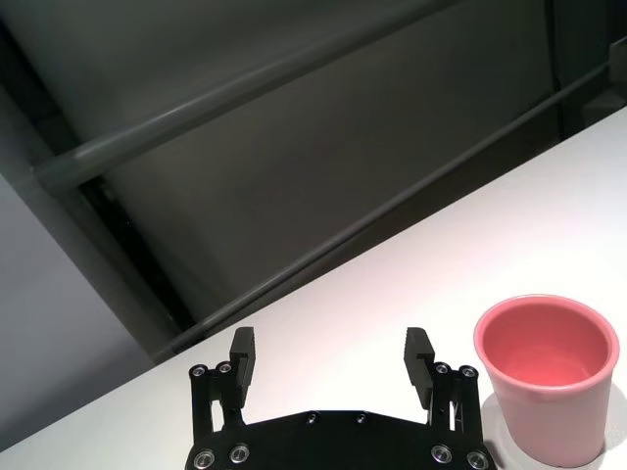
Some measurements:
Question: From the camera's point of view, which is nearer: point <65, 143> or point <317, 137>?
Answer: Point <65, 143>.

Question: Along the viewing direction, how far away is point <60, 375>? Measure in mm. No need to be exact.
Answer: 462 millimetres.

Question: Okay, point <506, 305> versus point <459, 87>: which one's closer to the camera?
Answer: Point <506, 305>.

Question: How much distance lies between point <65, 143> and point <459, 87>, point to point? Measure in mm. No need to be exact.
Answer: 987 millimetres.

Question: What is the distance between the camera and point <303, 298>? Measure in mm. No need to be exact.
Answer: 459 millimetres.

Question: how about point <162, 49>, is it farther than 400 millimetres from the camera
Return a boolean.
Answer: True

